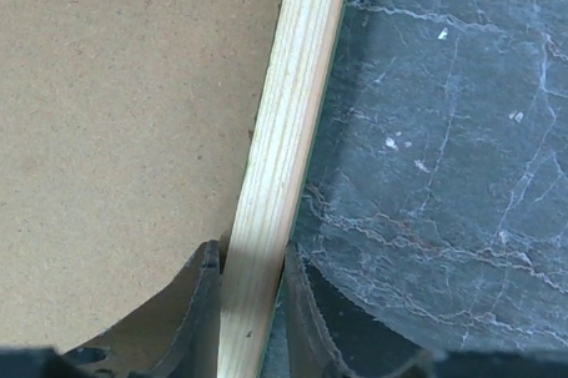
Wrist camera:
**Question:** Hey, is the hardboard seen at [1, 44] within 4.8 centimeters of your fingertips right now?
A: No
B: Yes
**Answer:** A

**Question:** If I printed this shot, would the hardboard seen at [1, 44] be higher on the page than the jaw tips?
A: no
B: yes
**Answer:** B

